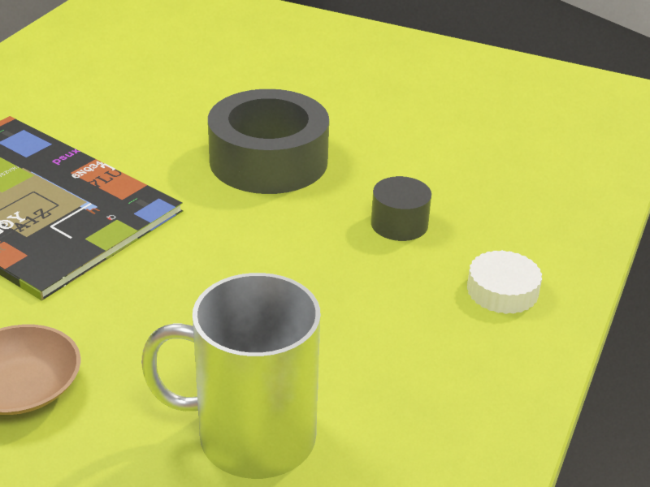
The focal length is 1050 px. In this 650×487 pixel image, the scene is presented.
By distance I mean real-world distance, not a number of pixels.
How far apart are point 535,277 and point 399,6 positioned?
2.685m

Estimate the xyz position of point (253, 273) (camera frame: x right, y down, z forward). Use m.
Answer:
(-0.048, 0.020, 0.705)

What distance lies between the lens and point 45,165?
990 mm

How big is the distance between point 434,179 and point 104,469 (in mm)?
445

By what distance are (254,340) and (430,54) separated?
0.586 m

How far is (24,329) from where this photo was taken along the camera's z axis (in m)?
0.792

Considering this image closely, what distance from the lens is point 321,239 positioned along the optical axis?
926mm

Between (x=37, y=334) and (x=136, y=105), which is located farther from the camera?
(x=136, y=105)

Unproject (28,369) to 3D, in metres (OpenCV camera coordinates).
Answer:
(-0.219, 0.093, 0.779)

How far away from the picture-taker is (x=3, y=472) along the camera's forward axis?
0.706 meters

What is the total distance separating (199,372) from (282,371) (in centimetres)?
6.0

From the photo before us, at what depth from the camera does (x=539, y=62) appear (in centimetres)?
121.3

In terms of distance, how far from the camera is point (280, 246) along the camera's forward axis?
3.006 feet

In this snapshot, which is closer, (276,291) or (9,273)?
(276,291)

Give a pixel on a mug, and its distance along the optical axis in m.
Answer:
(249, 388), 0.657 m

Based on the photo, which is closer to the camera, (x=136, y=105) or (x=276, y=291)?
(x=276, y=291)

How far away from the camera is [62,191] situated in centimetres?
95.7

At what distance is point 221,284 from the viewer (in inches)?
27.40
